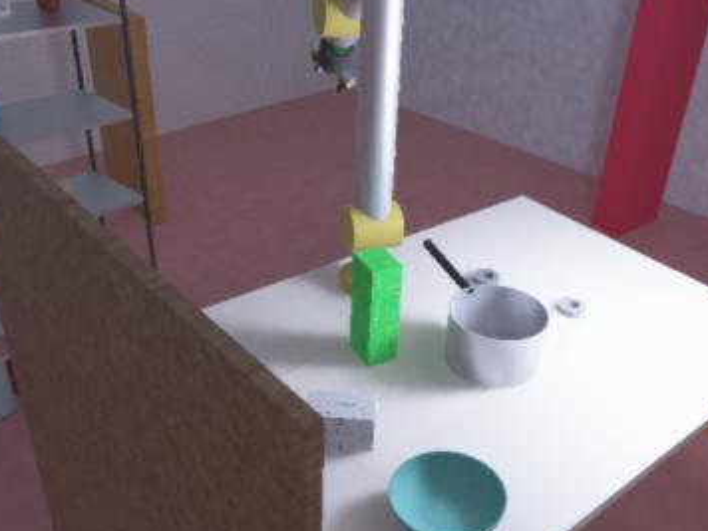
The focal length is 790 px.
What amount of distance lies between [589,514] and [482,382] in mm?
345

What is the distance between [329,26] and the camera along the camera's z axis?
5.322 feet

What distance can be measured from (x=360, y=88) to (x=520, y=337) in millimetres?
599

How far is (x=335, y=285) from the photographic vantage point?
1.798 meters

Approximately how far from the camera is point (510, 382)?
148.7 cm

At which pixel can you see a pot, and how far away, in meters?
(492,321), 1.642 meters

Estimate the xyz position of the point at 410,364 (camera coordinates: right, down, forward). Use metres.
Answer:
(0.112, 0.197, 1.550)

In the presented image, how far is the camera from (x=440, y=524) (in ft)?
3.928

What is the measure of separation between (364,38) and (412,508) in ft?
2.808

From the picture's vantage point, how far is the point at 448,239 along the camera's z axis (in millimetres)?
2008

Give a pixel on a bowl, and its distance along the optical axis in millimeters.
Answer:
[448, 498], 1243 millimeters

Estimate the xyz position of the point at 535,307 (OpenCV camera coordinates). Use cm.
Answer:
(36.8, 8.4, 156.7)

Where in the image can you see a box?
(374, 305)

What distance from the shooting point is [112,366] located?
1021 millimetres

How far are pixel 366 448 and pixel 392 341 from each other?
0.866 feet

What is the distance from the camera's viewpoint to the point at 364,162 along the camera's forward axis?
5.307 ft

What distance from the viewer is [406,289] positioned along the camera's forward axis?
5.885ft
